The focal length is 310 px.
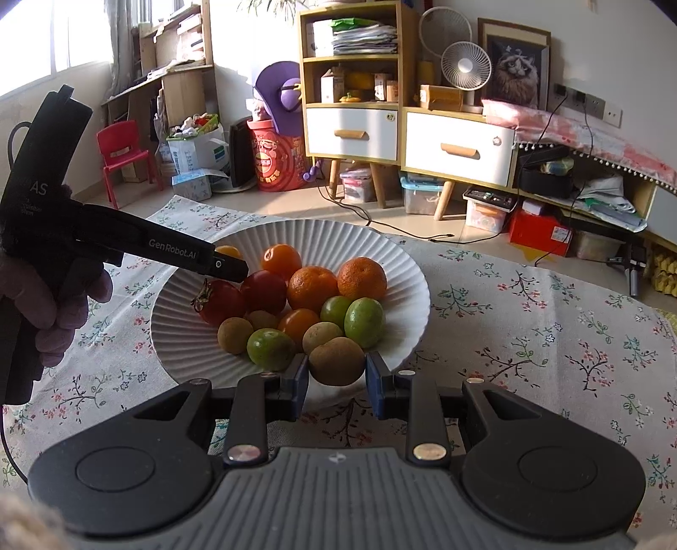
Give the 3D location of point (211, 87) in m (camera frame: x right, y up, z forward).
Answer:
(-0.717, 1.159, 1.450)

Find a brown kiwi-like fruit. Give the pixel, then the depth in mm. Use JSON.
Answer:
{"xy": [336, 361], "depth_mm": 130}

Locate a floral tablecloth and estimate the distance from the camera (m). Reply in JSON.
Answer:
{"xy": [529, 329], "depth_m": 0.225}

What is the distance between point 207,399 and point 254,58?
1687 millimetres

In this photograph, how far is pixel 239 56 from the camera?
1.253m

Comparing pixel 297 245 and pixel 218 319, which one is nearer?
pixel 218 319

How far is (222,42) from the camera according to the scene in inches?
48.78

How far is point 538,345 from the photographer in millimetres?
211

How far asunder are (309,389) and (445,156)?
96.1 centimetres

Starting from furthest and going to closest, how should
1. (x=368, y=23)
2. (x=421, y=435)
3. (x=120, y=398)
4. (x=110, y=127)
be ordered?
(x=110, y=127), (x=368, y=23), (x=120, y=398), (x=421, y=435)

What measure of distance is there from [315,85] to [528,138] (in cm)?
77.1

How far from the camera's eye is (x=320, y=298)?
225 millimetres

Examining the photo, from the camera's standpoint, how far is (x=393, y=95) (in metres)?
0.974

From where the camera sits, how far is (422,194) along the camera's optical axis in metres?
1.071

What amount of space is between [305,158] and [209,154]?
0.515 m

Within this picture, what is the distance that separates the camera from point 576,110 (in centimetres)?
73.5

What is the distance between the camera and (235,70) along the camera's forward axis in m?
1.321

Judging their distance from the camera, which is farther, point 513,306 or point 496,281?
point 496,281

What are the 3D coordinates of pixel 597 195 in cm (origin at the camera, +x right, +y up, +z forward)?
(83.0, 29.3, 70.9)
